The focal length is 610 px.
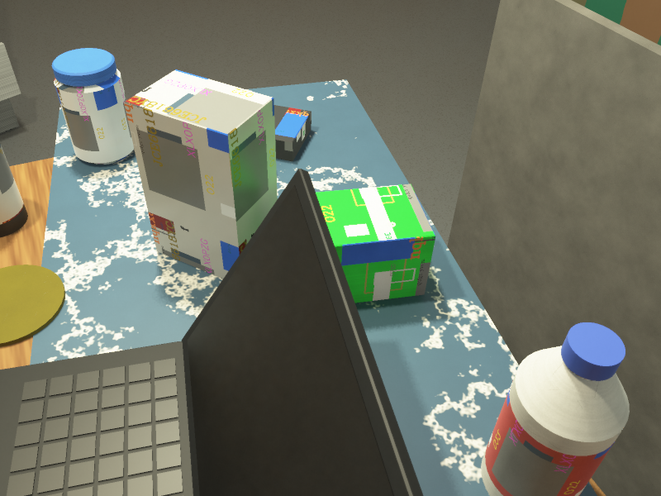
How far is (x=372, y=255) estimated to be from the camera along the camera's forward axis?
0.51 meters

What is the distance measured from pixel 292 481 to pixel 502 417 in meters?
0.15

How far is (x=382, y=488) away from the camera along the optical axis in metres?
0.26

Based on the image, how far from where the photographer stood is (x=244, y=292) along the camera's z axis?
421mm

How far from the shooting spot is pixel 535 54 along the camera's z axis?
2.668ft

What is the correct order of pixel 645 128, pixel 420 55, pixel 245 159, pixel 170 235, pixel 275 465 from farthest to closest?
pixel 420 55, pixel 645 128, pixel 170 235, pixel 245 159, pixel 275 465

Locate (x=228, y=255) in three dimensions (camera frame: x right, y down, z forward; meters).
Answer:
(-0.090, 0.007, 0.537)

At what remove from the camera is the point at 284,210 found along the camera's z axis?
0.41 metres

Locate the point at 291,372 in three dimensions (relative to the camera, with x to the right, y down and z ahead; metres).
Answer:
(-0.022, 0.070, 0.341)

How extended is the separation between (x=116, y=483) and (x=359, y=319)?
0.707 ft

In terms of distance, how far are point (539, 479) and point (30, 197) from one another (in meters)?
0.56

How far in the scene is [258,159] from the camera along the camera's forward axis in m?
0.50

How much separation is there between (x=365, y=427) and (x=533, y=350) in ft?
2.60

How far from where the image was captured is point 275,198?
1.827ft

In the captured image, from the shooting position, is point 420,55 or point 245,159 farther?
point 420,55

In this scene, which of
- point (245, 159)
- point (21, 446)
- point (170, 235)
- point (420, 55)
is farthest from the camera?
point (420, 55)

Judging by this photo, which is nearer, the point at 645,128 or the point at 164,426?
the point at 164,426

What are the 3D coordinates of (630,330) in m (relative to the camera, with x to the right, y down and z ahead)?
(0.391, 0.107, 0.790)

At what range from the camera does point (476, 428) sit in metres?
0.46

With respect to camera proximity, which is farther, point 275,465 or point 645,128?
point 645,128

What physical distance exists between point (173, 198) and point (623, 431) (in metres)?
0.71

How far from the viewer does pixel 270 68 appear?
225.9 centimetres

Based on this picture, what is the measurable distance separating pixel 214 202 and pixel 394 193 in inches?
6.33
